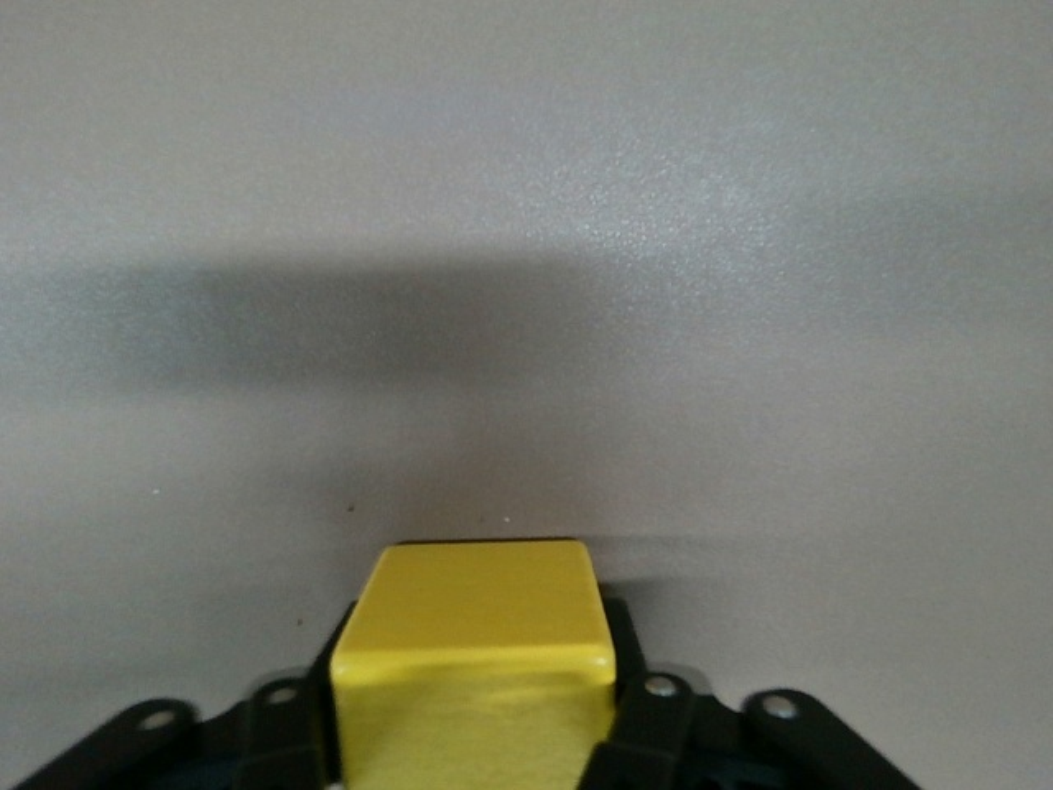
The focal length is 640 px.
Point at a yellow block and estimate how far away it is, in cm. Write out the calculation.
Position in the image: (473, 665)
Edge pixels: (331, 664), (614, 664)
Span in pixels = 614 − 331 = 283 px
Real span ≈ 4.9 cm
Depth = focal length × real span ÷ span in pixels = 640 × 4.9 ÷ 283 = 11.1 cm
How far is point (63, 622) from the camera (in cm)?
15.7
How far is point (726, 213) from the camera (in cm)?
14.3
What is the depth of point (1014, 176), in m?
0.142
